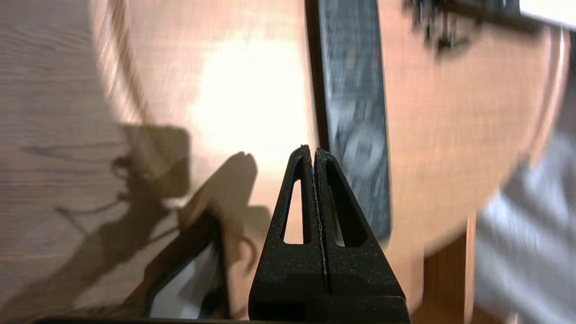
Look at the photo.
Which is closest to the camera between the spot at x=460, y=191 and the spot at x=177, y=20? Format: JSON -> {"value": "spot at x=177, y=20"}
What's the range from the camera to the spot at x=294, y=16? Give it in mm. Format: JSON -> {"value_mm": 208}
depth of the spot at x=188, y=102
Give it in mm. Format: JSON -> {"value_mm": 192}
Tell me the distance between the camera and the spot at x=175, y=151. Give it in mm. Format: JSON -> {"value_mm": 192}
What's the range from the camera to the spot at x=484, y=16? Give it in mm. Format: JSON -> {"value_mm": 251}
